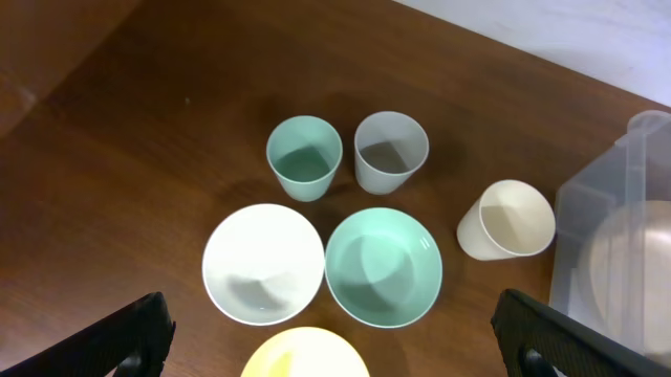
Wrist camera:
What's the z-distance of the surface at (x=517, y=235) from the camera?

approximately 0.386 meters

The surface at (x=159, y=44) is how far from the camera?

approximately 0.496 meters

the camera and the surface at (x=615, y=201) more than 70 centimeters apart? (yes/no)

no

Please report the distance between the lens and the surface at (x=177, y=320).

approximately 0.354 meters

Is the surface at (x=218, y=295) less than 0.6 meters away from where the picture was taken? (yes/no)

yes

